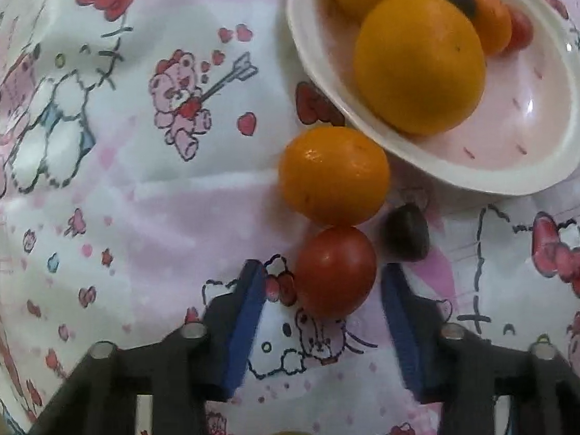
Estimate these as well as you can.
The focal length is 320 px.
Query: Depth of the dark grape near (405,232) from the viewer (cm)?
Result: 13.1 cm
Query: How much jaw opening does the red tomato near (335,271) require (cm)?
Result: 3.2 cm
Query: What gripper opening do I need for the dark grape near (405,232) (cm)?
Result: 2.0 cm
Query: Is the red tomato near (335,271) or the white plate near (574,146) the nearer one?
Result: the red tomato
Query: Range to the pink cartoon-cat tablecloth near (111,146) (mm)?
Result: 120 mm
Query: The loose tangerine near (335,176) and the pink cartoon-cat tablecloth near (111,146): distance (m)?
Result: 0.100 m
